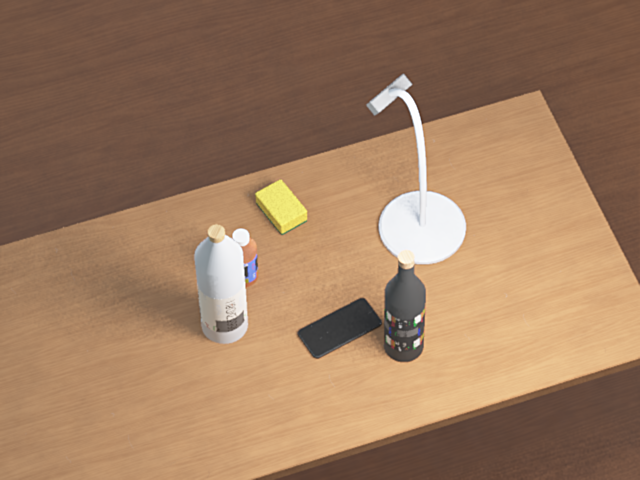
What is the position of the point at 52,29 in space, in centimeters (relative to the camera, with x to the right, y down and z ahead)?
(-65.8, -51.8, 572.1)

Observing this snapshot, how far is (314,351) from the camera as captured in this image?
172.41 inches

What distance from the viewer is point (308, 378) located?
435.6 cm

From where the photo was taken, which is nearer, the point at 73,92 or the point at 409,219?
the point at 409,219

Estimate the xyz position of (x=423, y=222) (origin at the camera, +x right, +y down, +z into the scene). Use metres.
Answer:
(0.201, -0.034, 4.511)

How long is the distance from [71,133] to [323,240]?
1200mm

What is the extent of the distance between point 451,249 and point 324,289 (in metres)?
0.26

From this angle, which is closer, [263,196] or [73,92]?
[263,196]

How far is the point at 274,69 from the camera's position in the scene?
564.0 centimetres

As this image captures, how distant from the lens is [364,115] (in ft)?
18.23

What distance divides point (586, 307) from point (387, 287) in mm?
438

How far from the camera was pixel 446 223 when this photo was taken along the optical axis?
14.856 ft

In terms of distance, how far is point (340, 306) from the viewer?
444.5 cm

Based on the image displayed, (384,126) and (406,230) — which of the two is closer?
(406,230)

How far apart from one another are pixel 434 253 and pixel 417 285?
29.2 cm

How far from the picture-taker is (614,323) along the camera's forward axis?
441.4 cm

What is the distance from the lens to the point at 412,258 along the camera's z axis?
4.14 metres
